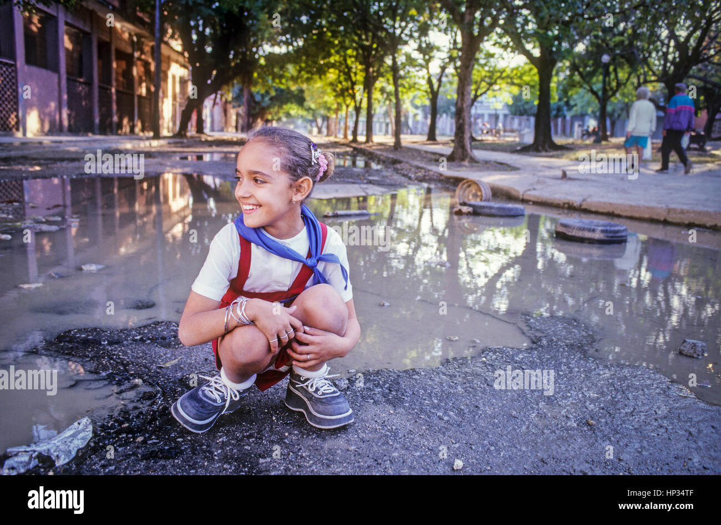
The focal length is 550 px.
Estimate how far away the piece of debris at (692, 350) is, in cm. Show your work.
Endpoints: (678, 347), (707, 353)
Real span ~ 14.8 cm
Apparent span = sqrt((707 - 678)**2 + (353 - 347)**2) = 30 px
Distance from the camera = focal length * real span / apparent span = 550 * 14.8 / 30 = 271.3 cm
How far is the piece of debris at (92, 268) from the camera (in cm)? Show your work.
Endpoints: (80, 266), (104, 267)
Real span ~ 16.0 cm
Apparent span = sqrt((104 - 80)**2 + (267 - 266)**2) = 24 px
Distance from the camera = focal length * real span / apparent span = 550 * 16.0 / 24 = 366.7 cm
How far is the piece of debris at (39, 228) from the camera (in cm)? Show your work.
Endpoints: (23, 227), (60, 227)
Real span ~ 32.9 cm
Apparent span = 60 - 23 = 37 px
Distance from the camera = focal length * real span / apparent span = 550 * 32.9 / 37 = 489.1 cm
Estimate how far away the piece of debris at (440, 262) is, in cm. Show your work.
Endpoints: (426, 261), (451, 264)
Real span ~ 19.8 cm
Apparent span = sqrt((451 - 426)**2 + (264 - 261)**2) = 25 px
Distance from the camera = focal length * real span / apparent span = 550 * 19.8 / 25 = 435.6 cm
